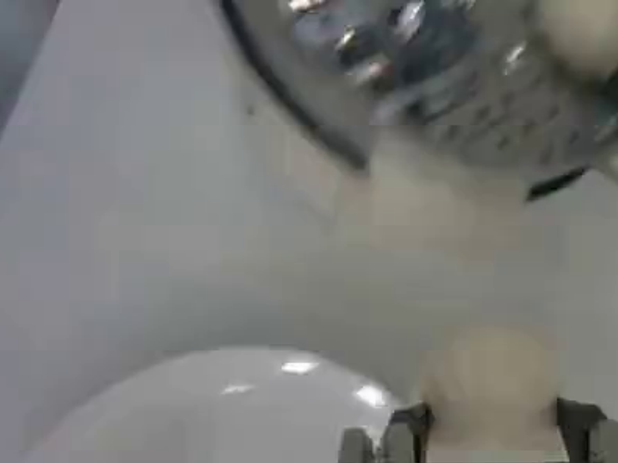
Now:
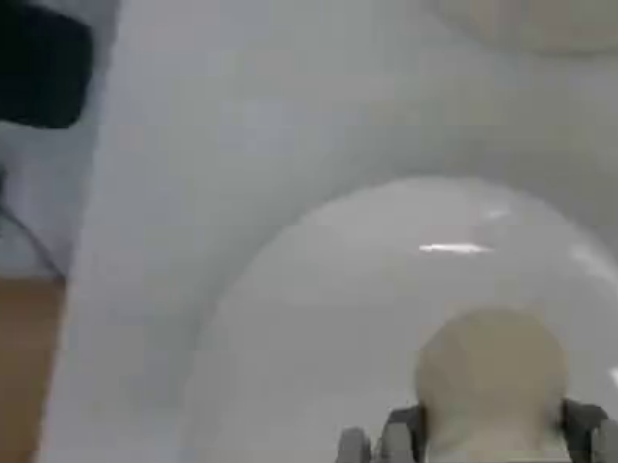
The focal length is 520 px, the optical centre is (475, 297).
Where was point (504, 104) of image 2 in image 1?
[340, 276]
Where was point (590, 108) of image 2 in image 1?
[417, 285]
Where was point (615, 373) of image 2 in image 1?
out of view
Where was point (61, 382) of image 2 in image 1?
out of view
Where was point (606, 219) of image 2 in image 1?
[418, 382]
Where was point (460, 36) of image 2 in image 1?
[309, 215]
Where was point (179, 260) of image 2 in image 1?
out of view
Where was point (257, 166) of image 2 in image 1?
[95, 315]
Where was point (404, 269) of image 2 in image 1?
[220, 419]
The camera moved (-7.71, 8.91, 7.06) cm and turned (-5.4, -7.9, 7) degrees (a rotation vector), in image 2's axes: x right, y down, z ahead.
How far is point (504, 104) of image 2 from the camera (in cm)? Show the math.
In image 1: (340, 276)
Lens distortion: small
With the camera's turn undone = (340, 276) rotated by (5.4, 7.9, -7) degrees = (409, 240)
Shift in y = 240 - 104 = 136 px
Pixels from centre = 240 - 297 = -57 px
Depth = (focal length * move down - pixels from centre * move ahead) / shift = (520 * 8.91 - (-57) * 7.06) / 136 = (4633.2 - (-402.42)) / 136 = 5035.62 / 136 = 37.0 cm
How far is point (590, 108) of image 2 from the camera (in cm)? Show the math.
In image 1: (417, 285)
Lens distortion: small
With the camera's turn undone = (417, 285) rotated by (5.4, 7.9, -7) degrees = (485, 239)
Shift in y = 239 - 108 = 131 px
Pixels from centre = 239 - 297 = -58 px
Depth = (focal length * move down - pixels from centre * move ahead) / shift = (520 * 8.91 - (-58) * 7.06) / 131 = (4633.2 - (-409.48)) / 131 = 5042.68 / 131 = 38.5 cm
